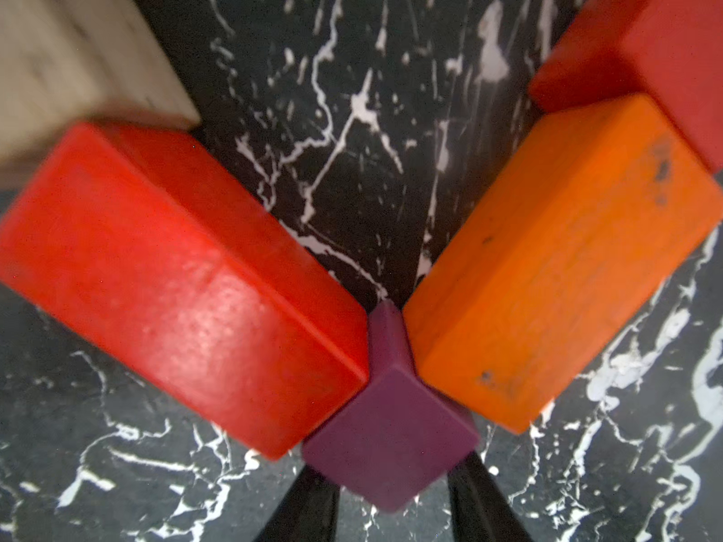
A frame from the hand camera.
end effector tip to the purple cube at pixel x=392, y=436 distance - 4 centimeters
